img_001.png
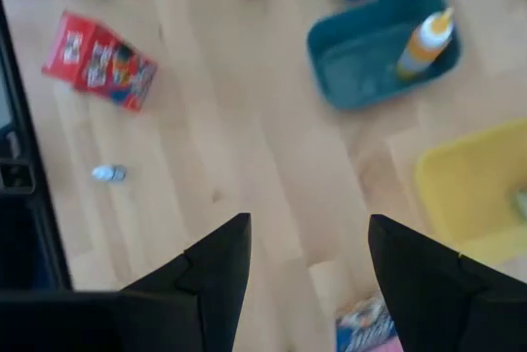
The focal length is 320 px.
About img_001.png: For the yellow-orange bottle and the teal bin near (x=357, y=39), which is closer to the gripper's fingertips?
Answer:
The yellow-orange bottle
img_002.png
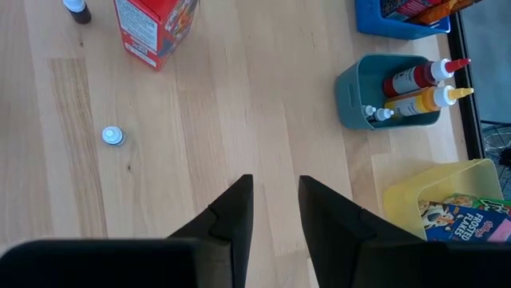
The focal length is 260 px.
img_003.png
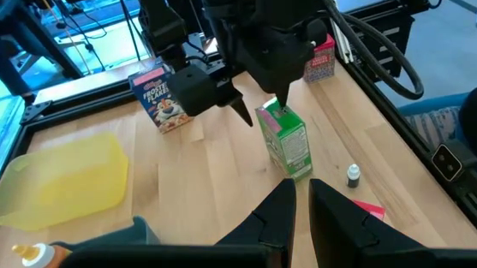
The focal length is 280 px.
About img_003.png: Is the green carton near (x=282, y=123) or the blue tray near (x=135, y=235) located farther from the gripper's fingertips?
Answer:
The blue tray
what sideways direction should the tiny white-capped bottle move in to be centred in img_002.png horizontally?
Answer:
Right
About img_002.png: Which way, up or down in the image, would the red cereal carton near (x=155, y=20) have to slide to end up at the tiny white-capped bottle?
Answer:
Down
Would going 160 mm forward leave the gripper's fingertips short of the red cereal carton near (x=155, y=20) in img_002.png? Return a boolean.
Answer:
False
